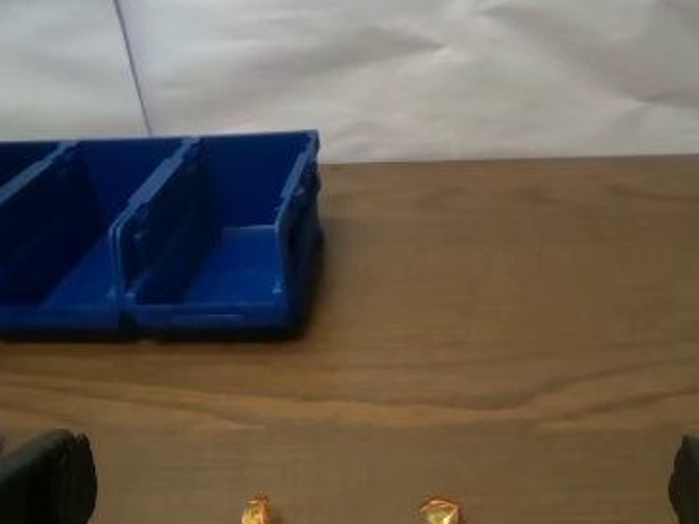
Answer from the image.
depth to pixel (x=149, y=467) (inches): 12.5
farther one between pixel (x=412, y=309) and pixel (x=694, y=111): pixel (x=694, y=111)
farther item, pixel (x=366, y=67) vs pixel (x=459, y=385): pixel (x=366, y=67)
which farther pixel (x=130, y=31) vs pixel (x=14, y=334): pixel (x=130, y=31)
measured distance pixel (x=694, y=111) to pixel (x=366, y=67) (inches): 11.9
